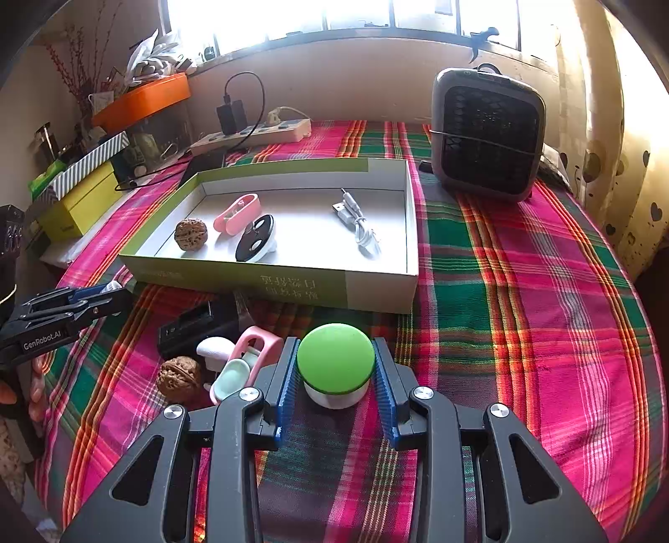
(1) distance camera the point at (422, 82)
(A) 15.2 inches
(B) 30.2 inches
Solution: (A) 15.2 inches
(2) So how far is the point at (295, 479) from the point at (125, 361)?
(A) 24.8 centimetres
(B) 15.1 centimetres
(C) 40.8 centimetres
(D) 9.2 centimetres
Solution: (B) 15.1 centimetres
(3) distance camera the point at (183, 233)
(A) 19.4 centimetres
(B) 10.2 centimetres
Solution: (A) 19.4 centimetres
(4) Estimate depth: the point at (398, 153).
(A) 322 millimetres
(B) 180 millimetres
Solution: (A) 322 millimetres
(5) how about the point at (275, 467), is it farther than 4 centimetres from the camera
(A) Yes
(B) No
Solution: (A) Yes
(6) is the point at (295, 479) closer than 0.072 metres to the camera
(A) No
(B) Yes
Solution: (A) No
